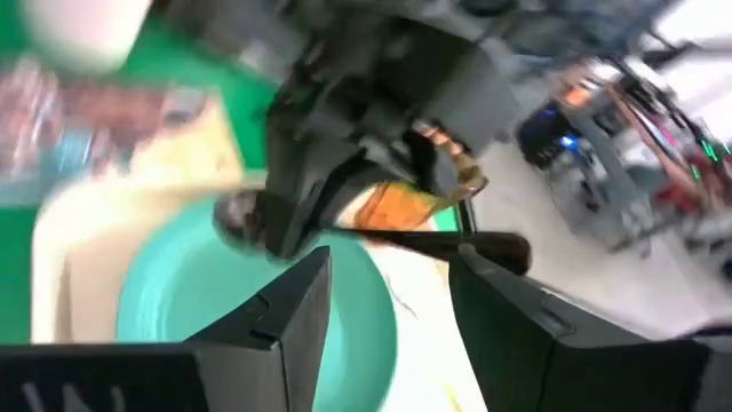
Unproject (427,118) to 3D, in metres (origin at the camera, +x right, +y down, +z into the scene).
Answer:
(0.027, -0.036, 0.159)

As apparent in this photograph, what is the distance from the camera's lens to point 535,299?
0.074 m

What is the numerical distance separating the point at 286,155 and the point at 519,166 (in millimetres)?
3158

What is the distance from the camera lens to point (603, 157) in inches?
113.88

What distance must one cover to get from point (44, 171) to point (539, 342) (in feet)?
1.264

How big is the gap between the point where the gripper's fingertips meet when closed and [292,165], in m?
0.097

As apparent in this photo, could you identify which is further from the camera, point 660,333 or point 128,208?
point 660,333

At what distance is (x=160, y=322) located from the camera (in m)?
0.286

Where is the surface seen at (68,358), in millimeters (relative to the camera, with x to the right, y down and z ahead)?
(-26, 14, 33)

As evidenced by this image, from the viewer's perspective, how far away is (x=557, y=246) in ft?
8.560

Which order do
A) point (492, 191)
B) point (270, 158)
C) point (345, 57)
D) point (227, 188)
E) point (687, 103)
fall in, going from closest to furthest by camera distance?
point (345, 57), point (270, 158), point (227, 188), point (492, 191), point (687, 103)

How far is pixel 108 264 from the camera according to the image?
298mm

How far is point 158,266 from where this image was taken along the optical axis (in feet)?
0.970

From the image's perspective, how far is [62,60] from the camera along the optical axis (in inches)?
14.85

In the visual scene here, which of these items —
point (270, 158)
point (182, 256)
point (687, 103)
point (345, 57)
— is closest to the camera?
point (345, 57)

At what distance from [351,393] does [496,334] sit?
30.6 centimetres

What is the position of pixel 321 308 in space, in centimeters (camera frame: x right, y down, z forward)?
(-1.0, 2.5, 8.7)

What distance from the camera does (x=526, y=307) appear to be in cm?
7.1

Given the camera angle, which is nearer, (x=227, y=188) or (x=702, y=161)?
(x=227, y=188)

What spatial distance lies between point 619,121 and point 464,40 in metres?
3.689

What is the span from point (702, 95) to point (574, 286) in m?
2.000

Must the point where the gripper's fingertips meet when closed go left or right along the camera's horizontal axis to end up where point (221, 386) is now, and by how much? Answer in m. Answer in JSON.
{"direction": "left", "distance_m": 0.025}

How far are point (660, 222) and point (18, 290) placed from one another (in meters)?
3.659

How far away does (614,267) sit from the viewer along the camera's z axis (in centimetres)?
293.6

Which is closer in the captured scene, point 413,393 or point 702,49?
point 413,393

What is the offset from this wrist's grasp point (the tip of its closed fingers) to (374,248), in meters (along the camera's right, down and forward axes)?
(0.003, 0.041, 0.365)

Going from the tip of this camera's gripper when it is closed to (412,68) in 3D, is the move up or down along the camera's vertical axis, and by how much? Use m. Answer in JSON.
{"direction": "up", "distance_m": 0.078}
